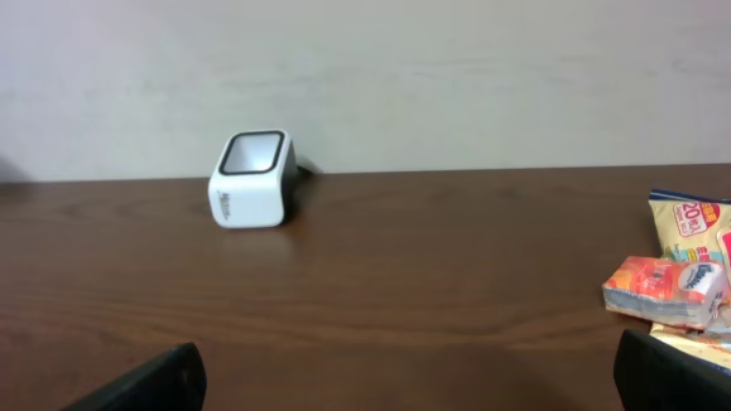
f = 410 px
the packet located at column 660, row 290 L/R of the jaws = right
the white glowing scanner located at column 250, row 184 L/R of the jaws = left
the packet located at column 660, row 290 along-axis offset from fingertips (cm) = 19.3
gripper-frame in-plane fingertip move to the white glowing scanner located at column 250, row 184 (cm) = left by 16.9, down by 7.6
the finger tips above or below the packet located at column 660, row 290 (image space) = below
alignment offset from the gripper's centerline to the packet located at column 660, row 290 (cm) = right by 19.9, down by 10.4
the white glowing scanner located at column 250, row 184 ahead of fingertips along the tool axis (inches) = 14.1
